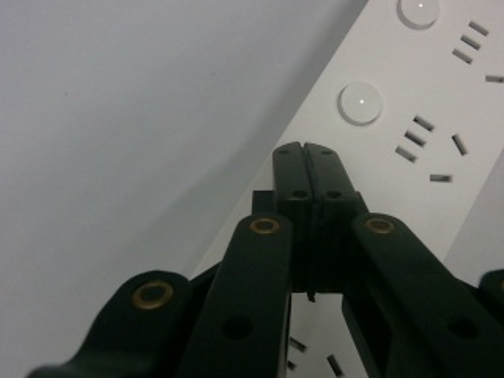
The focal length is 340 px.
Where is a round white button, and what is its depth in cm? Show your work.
Position in the image: (358, 103)
Endpoints: (337, 103), (381, 103)
Size in the image = 381 − 337 = 44 px
Physical size ≈ 1.6 cm
Depth = focal length × physical size ÷ size in the image = 340 × 1.6 ÷ 44 = 12.4 cm
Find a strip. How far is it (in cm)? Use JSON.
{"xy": [451, 103], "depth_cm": 12.1}
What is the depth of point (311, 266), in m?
0.09
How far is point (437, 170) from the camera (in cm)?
11.8
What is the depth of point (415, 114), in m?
0.12
